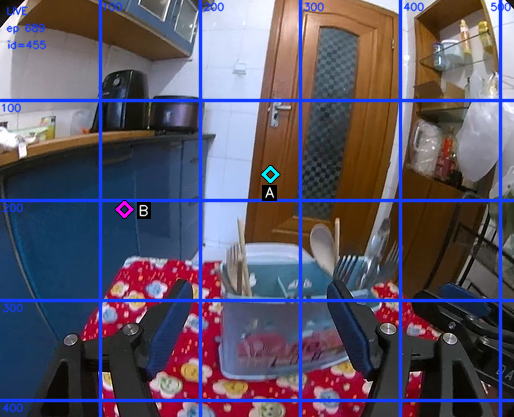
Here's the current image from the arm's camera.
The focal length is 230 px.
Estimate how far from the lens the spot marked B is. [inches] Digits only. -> 25.9
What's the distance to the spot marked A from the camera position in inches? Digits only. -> 55.6
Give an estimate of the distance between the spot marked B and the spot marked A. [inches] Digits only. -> 37.0
